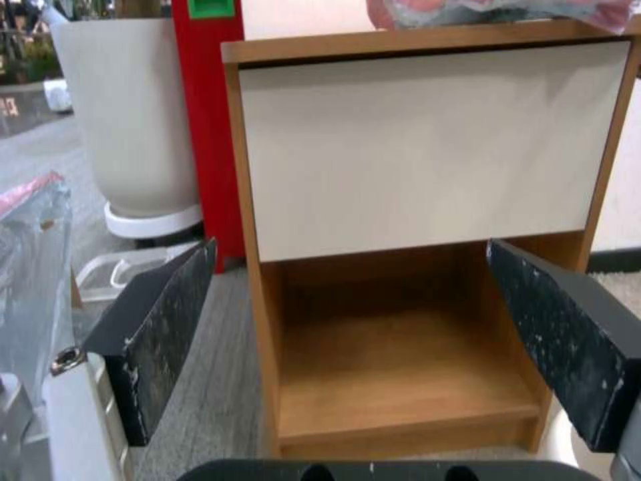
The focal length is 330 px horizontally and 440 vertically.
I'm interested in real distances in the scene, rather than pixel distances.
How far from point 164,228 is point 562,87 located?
962 millimetres

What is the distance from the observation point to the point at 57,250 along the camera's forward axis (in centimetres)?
48.8

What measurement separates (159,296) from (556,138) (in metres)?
0.368

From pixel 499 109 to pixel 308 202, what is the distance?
19.2cm

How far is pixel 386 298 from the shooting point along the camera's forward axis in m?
0.658

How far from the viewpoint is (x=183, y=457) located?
507 mm

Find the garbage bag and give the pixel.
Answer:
(501, 11)

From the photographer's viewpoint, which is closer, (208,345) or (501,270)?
(501,270)

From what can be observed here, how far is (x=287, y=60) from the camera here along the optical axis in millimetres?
279

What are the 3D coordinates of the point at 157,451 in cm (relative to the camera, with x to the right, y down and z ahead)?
(-26.0, 25.3, 51.5)

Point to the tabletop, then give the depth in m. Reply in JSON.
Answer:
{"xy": [428, 41], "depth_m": 0.266}

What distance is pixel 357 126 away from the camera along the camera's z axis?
0.301m

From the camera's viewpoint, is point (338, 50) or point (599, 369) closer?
point (599, 369)

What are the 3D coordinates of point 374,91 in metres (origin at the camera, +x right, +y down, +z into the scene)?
(0.048, -0.100, 0.290)

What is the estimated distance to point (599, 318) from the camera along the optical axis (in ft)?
0.248

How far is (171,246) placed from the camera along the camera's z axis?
1.000 metres

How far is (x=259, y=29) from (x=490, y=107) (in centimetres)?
43.1

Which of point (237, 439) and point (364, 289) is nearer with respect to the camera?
point (237, 439)

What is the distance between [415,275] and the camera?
71.3cm
